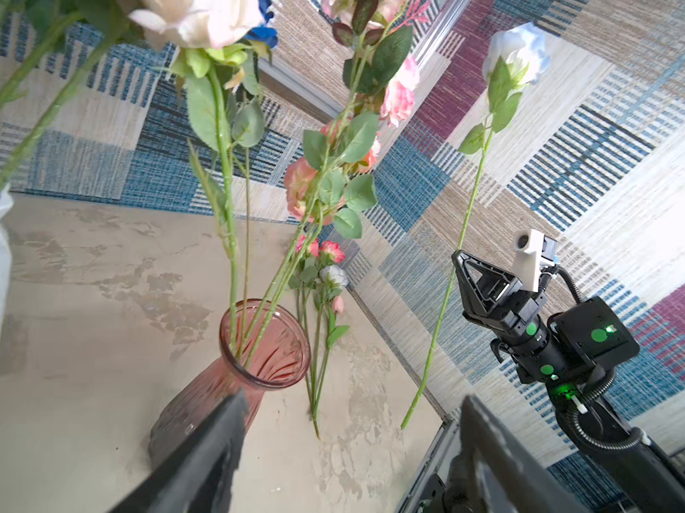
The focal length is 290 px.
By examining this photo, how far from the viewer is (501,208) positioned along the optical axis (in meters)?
0.700

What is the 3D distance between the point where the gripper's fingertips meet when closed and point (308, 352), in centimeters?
23.1

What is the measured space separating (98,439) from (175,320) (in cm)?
18.2

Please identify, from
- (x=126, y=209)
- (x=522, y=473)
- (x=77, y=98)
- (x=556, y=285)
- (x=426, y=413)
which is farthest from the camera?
(x=426, y=413)

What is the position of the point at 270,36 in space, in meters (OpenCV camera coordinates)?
(-0.066, -0.192, 0.264)

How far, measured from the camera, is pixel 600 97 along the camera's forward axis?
57.9 cm

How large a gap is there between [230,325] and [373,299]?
68.8 centimetres

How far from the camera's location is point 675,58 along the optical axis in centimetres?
51.3

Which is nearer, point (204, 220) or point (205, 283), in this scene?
point (205, 283)

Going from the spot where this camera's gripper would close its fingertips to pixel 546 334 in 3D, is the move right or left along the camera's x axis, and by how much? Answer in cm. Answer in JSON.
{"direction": "right", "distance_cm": 26.4}

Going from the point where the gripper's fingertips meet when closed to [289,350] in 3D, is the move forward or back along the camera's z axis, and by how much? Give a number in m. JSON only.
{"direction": "forward", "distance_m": 0.233}

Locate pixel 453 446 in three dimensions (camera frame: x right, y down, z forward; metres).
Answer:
(0.270, 0.432, 0.699)

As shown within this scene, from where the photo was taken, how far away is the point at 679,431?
0.536 m

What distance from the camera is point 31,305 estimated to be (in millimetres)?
392

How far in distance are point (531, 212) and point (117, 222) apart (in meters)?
0.884

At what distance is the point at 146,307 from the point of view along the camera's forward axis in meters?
0.483

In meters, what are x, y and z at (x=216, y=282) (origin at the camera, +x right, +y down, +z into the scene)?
(-0.260, 0.050, 0.611)

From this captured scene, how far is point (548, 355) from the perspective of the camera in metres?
0.366

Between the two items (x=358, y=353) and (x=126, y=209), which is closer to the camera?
(x=126, y=209)

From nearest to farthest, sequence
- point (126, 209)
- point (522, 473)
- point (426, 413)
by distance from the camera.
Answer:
1. point (522, 473)
2. point (126, 209)
3. point (426, 413)

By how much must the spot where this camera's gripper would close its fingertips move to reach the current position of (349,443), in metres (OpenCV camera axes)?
(0.012, 0.270, 0.439)

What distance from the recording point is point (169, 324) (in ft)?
1.595

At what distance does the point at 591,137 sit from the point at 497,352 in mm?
523

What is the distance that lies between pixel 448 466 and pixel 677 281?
57.4 cm

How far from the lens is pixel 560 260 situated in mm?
632

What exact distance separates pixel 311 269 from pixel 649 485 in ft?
2.230

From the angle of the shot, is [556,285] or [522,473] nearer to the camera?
[522,473]
